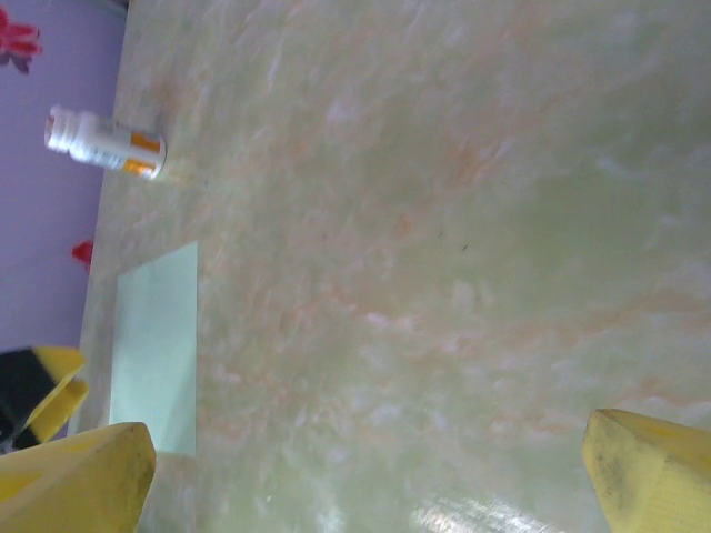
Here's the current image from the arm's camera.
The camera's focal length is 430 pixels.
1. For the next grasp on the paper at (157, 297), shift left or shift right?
left
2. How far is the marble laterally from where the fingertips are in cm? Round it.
right by 4 cm
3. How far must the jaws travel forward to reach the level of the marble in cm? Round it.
about 16 cm
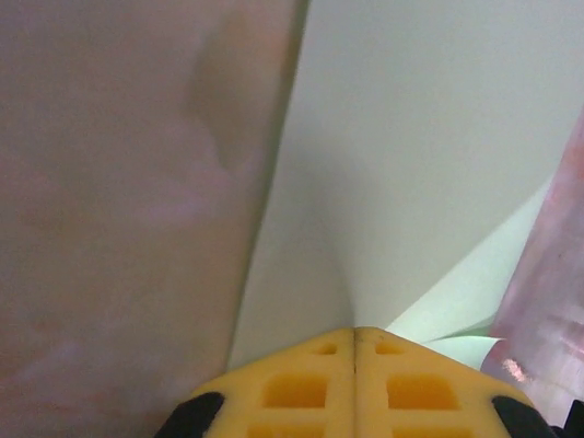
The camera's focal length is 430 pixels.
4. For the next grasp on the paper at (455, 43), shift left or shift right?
right
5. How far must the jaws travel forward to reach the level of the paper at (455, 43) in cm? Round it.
about 3 cm
